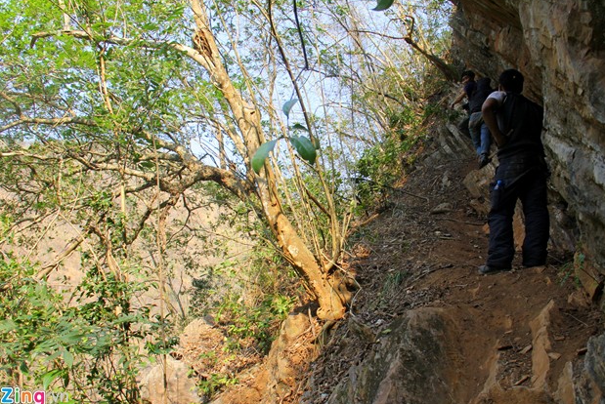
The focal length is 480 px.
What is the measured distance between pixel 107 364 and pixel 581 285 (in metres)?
3.88

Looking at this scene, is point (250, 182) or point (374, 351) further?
point (250, 182)

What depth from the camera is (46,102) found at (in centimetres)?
602

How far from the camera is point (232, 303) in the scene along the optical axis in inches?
324

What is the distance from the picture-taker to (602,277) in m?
3.56

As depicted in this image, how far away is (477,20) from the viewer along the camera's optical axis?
6.29 metres

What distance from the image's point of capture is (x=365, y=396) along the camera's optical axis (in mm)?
4251

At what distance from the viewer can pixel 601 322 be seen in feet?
11.3

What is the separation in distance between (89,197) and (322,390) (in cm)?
322

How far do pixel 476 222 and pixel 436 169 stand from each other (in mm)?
2199

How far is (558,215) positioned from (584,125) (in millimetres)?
2478

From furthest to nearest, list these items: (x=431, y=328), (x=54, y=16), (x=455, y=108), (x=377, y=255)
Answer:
(x=455, y=108) > (x=377, y=255) > (x=54, y=16) > (x=431, y=328)

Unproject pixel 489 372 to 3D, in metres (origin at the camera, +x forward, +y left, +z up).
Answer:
(3.67, -1.43, -1.31)

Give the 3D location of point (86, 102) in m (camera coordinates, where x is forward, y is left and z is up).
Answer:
(5.79, 2.59, 1.19)

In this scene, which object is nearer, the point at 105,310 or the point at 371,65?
the point at 105,310

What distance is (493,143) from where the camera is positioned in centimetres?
685

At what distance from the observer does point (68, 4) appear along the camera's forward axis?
5.20m

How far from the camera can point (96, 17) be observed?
17.1 feet

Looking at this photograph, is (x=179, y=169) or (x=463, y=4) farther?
(x=179, y=169)

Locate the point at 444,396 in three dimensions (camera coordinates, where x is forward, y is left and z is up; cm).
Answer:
(374, -111, -152)

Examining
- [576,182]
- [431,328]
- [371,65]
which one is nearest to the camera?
[576,182]

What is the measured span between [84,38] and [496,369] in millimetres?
5353

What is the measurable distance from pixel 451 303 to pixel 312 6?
5.35 m
